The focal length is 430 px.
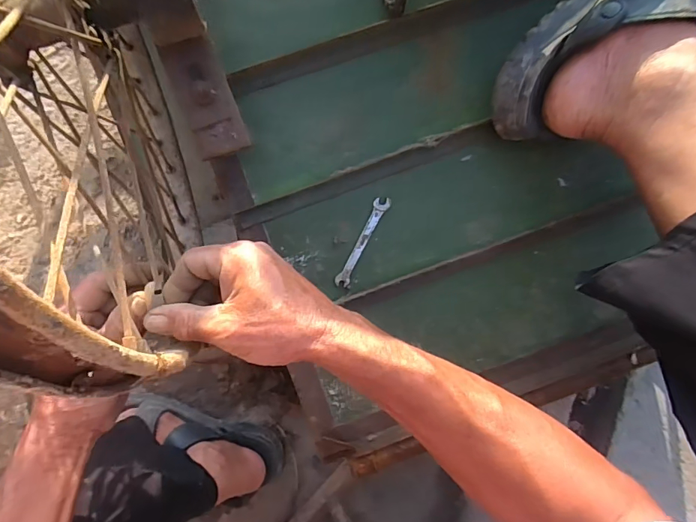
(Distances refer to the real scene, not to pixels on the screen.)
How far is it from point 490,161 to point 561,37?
12.8 cm

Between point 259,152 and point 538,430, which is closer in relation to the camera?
point 538,430

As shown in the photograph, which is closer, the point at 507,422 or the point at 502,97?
the point at 507,422

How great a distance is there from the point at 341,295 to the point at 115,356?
0.907 feet

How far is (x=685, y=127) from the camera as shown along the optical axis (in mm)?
335

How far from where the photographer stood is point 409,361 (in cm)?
29.6

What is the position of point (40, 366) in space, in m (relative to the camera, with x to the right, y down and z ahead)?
(-0.139, 0.047, 0.191)

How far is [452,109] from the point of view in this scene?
452 millimetres

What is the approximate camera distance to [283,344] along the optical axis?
0.939 feet

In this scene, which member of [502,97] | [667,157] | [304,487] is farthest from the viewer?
[304,487]

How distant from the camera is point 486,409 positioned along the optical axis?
0.297 metres

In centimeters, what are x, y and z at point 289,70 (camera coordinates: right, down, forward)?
(-5.9, -19.2, 43.2)

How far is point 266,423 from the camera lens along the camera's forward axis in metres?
0.728

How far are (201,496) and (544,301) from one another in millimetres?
497

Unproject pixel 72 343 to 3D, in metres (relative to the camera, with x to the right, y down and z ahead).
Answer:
(-0.109, 0.033, 0.168)

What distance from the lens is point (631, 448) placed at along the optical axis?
802mm

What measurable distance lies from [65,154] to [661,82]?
0.857 meters

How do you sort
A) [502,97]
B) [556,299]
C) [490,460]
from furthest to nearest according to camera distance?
[556,299], [502,97], [490,460]

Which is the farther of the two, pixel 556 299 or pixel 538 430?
pixel 556 299

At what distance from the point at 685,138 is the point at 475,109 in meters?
0.185

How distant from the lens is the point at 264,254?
0.299 meters

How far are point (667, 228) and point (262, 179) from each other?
1.162ft

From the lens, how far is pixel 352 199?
0.454m
